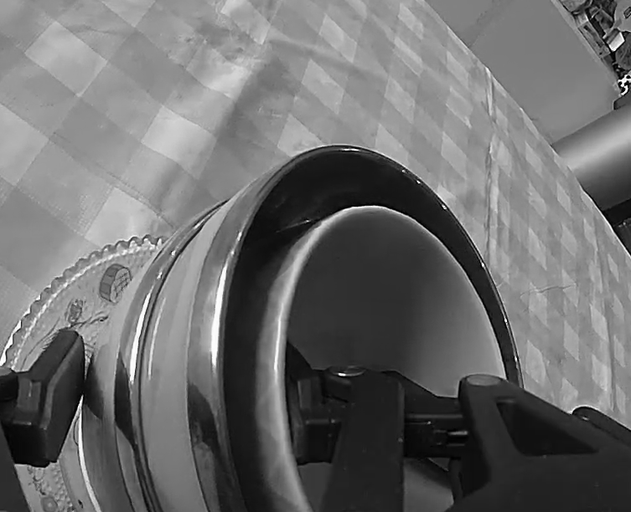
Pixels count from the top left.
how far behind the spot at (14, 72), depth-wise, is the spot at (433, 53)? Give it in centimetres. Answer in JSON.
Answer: {"result_cm": 29.2}
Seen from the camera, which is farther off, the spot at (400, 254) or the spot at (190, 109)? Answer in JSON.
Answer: {"result": "spot at (190, 109)"}
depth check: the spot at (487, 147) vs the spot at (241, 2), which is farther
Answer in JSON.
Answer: {"result": "spot at (487, 147)"}
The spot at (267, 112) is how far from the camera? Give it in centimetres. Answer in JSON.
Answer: {"result_cm": 33.1}
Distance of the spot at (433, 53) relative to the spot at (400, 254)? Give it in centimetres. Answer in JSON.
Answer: {"result_cm": 39.5}
